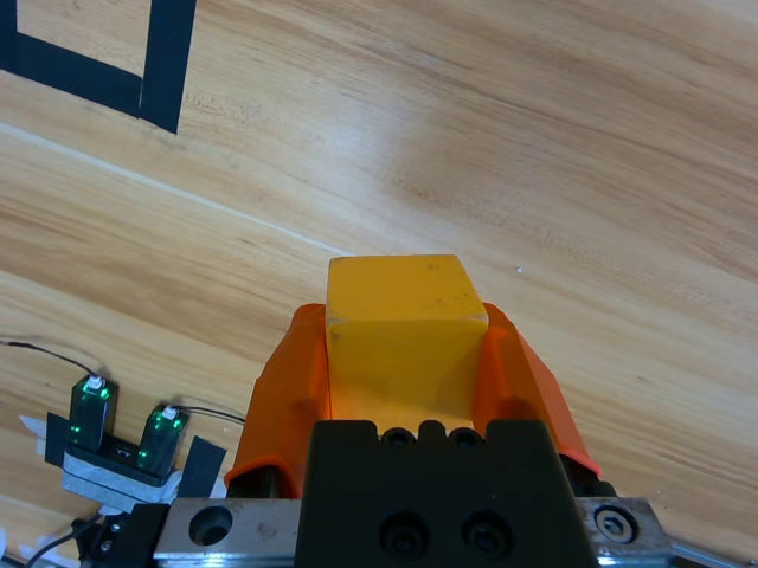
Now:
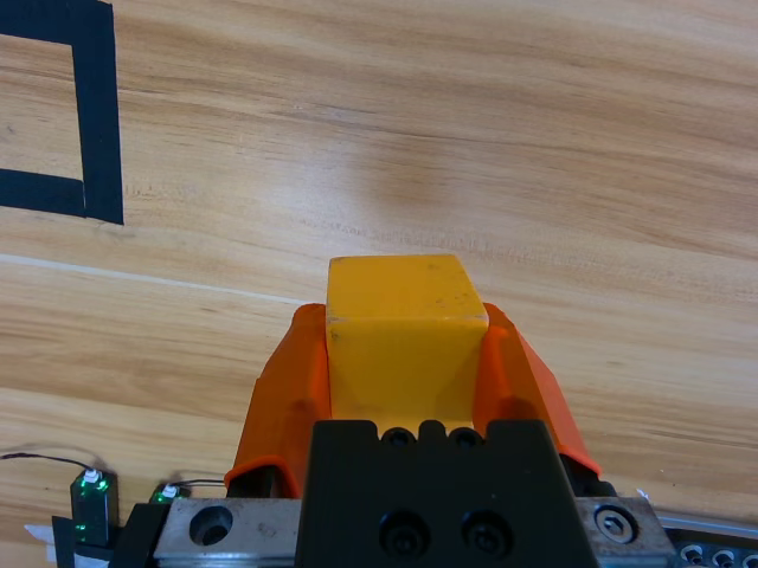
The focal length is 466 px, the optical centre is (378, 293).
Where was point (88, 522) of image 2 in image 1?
[83, 426]
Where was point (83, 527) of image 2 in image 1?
[78, 429]
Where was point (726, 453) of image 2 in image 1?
[726, 489]
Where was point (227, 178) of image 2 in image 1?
[296, 106]
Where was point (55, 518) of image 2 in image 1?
[50, 415]
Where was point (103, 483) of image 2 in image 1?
[105, 391]
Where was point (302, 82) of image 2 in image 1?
[399, 18]
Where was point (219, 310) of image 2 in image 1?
[257, 244]
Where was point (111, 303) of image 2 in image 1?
[148, 214]
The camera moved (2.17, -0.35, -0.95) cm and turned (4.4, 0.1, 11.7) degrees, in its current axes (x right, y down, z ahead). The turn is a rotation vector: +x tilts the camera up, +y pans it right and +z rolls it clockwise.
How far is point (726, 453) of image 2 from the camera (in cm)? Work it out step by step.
In image 1: (726, 489)
Lens distortion: small
With the camera's turn undone = (726, 489) rotated by (-4.4, -0.1, -11.7) degrees = (772, 454)
Parallax in x = 772 - 726 = 46 px
Pixels from centre = 772 - 378 = 394 px
Depth = (focal length * move right - pixels from centre * move ahead) / parallax = (466 * 2.17 - 394 * (-0.95)) / 46 = (1011.22 - (-374.3)) / 46 = 1385.52 / 46 = 30.1 cm
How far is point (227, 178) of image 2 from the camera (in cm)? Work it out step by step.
In image 1: (296, 106)
Lens distortion: small
With the camera's turn undone = (296, 106) rotated by (-4.4, -0.1, -11.7) degrees = (266, 166)
Parallax in x = 266 - 227 = 39 px
Pixels from centre = 266 - 378 = -112 px
Depth = (focal length * move right - pixels from centre * move ahead) / parallax = (466 * 2.17 - (-112) * (-0.95)) / 39 = (1011.22 - 106.4) / 39 = 904.82 / 39 = 23.2 cm
